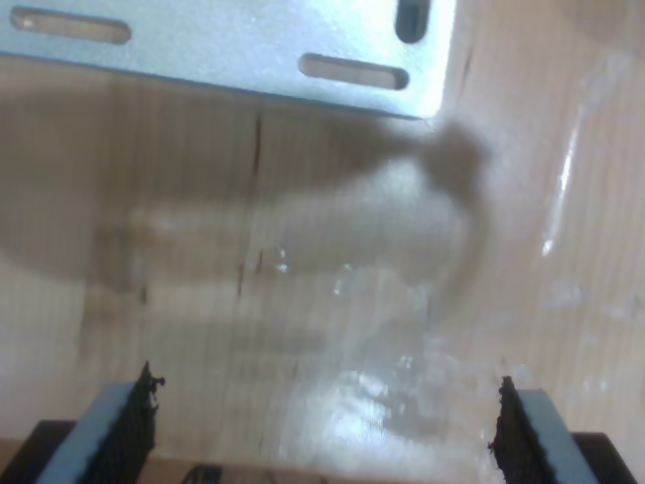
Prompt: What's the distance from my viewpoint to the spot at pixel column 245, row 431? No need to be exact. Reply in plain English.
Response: The z-distance from the camera to the spot at pixel column 245, row 431 is 19 cm.

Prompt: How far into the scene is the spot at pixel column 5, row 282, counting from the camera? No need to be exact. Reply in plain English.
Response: The spot at pixel column 5, row 282 lies at roughly 18 cm from the camera.

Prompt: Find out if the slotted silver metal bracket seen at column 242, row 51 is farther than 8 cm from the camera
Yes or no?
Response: yes

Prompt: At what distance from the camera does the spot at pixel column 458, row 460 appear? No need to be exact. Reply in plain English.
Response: The spot at pixel column 458, row 460 is at a depth of 20 cm.

